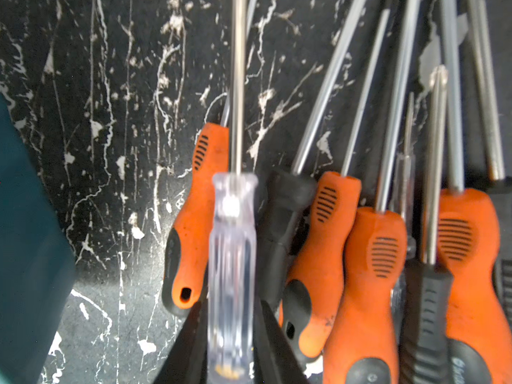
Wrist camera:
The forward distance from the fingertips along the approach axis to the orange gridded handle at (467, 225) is 1.2 cm.
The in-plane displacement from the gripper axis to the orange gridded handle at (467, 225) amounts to 8.9 cm right and 3.2 cm up.
